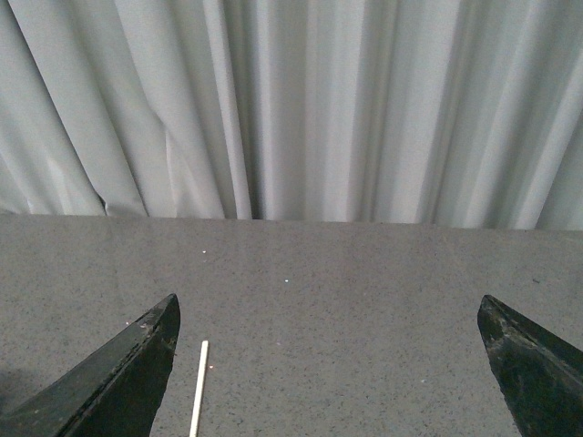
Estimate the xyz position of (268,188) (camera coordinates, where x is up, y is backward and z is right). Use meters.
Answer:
(0.064, -0.689, -0.045)

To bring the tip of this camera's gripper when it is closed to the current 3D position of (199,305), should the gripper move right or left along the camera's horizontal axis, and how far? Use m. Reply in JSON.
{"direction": "left", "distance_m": 0.138}

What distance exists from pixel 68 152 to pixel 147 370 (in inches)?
27.75

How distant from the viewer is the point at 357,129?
0.618m

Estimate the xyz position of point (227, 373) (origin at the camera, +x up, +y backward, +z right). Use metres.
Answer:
(-0.171, -0.410, -0.073)

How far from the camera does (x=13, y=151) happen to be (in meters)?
0.670

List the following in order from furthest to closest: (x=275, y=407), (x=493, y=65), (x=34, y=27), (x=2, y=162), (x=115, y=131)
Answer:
(x=2, y=162) > (x=115, y=131) > (x=493, y=65) > (x=34, y=27) > (x=275, y=407)

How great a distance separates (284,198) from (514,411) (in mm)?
639

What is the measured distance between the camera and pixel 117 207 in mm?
709

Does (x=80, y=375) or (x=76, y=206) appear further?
(x=76, y=206)

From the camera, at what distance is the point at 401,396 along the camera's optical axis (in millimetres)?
386

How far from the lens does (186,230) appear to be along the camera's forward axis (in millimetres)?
674

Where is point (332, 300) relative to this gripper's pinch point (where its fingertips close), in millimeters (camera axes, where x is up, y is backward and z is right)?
(-88, -411, 49)

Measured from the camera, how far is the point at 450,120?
2.070ft

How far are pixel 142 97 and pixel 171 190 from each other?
0.580ft

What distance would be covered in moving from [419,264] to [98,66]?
0.613m

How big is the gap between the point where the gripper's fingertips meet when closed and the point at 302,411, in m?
0.321

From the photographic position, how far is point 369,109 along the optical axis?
0.613 metres

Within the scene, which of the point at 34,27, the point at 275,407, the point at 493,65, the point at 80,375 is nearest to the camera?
the point at 80,375

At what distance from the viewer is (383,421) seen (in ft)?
1.187

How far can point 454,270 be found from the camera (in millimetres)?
570

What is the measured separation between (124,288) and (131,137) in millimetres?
285

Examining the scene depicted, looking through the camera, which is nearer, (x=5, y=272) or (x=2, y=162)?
(x=5, y=272)

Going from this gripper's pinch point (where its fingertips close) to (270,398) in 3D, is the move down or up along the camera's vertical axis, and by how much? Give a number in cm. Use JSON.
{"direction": "down", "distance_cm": 16.5}

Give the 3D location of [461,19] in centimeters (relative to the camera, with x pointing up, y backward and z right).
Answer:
(29.3, -51.7, 24.4)

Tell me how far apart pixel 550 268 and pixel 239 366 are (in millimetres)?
508

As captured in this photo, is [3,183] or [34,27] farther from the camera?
[3,183]
